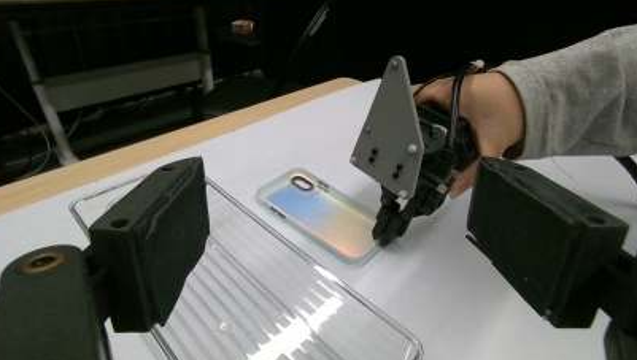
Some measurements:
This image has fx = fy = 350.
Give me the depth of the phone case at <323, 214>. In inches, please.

15.1 inches

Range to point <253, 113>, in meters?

0.628 meters

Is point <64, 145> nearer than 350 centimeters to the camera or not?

yes

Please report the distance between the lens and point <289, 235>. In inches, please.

13.9 inches

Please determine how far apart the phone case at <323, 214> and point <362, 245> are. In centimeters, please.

5.9 centimeters

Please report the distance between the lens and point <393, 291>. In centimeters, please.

30.4 centimeters

